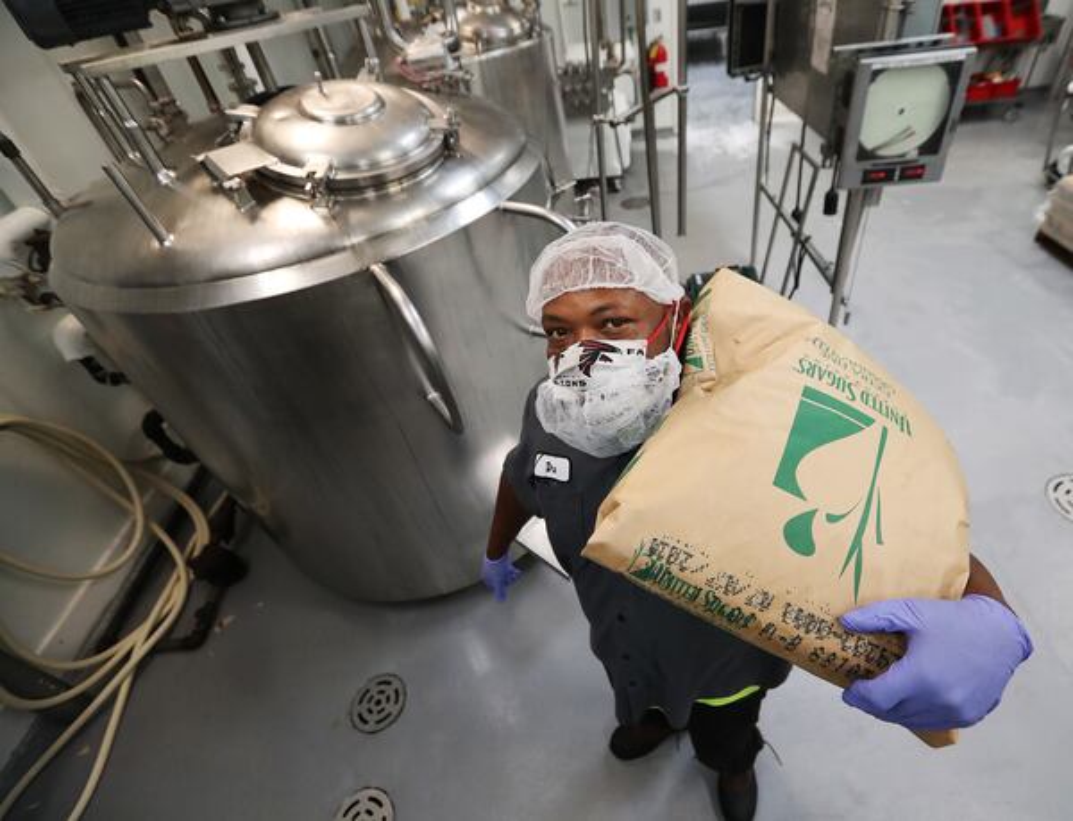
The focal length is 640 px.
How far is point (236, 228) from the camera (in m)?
1.14
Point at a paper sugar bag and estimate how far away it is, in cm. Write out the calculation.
Position in the image: (787, 489)
Opposite edges: (694, 310), (945, 743)
Apparent span = √((945 − 694)² + (743 − 310)²) = 500 px
Physical span ≈ 56.9 cm
Depth = focal length × physical span / apparent span = 640 × 56.9 / 500 = 72.8 cm
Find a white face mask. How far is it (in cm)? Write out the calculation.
Position in the image: (607, 394)
Opposite edges: (537, 417), (680, 371)
Apparent span = √((680 − 537)² + (417 − 371)²) = 150 px
Physical span ≈ 19.7 cm
Depth = focal length × physical span / apparent span = 640 × 19.7 / 150 = 84.1 cm
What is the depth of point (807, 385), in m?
0.76
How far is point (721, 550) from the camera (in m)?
0.71
